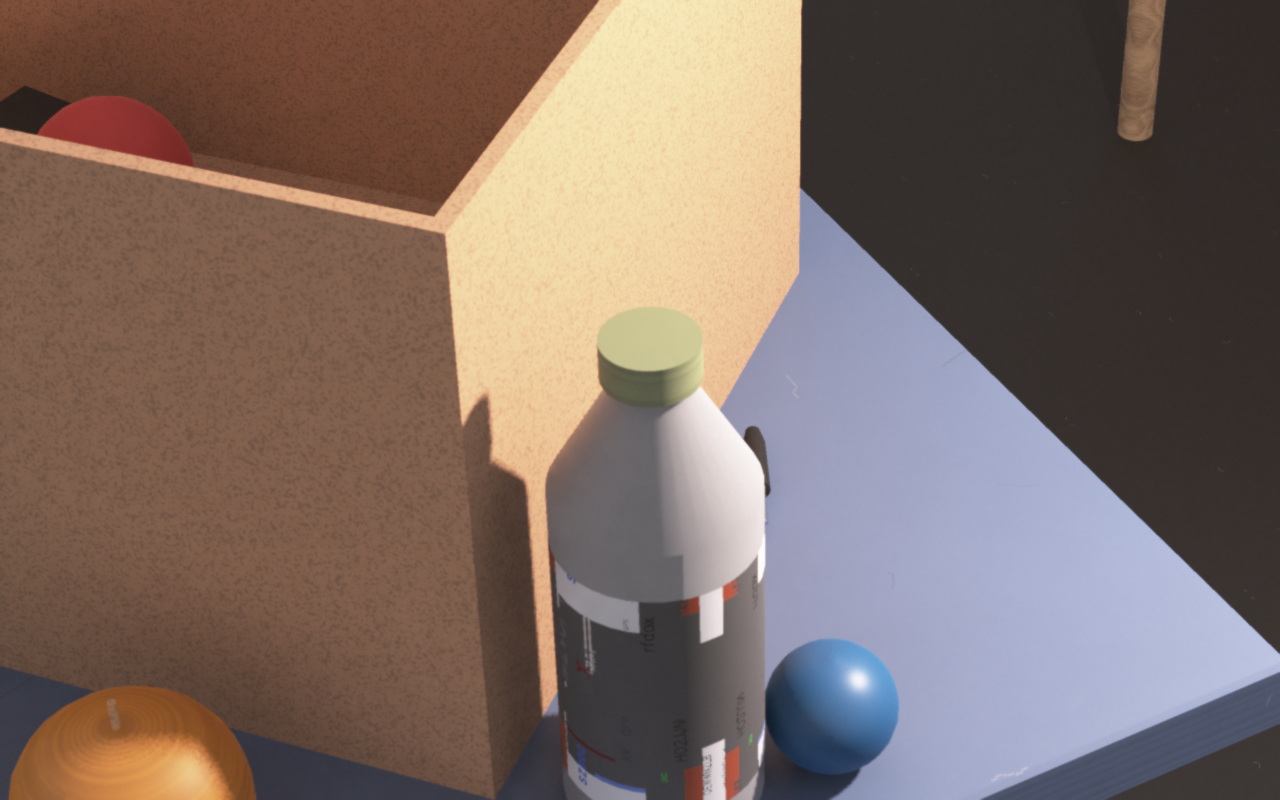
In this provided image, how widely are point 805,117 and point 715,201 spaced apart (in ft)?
4.391

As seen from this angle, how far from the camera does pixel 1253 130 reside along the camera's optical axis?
89.77 inches

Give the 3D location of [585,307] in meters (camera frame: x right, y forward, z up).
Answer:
(-0.017, 0.882, 0.029)

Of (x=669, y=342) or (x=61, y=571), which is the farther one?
(x=61, y=571)

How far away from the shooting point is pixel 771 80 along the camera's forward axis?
1.023 metres

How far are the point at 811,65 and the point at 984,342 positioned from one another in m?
0.400

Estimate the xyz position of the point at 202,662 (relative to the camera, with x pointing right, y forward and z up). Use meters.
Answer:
(-0.141, 0.912, -0.085)

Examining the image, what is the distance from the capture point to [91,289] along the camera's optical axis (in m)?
0.826

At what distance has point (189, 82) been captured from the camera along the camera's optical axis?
3.823 ft

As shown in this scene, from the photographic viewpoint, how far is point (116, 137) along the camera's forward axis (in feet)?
3.564

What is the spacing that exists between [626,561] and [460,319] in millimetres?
85

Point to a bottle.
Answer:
[657, 579]

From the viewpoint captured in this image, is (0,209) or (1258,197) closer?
(0,209)

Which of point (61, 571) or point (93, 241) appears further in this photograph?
point (61, 571)

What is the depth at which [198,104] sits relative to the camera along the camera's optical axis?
1171 millimetres

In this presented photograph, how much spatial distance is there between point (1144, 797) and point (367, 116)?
79.4cm

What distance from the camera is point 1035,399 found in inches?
79.49

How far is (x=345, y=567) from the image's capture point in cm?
85.8
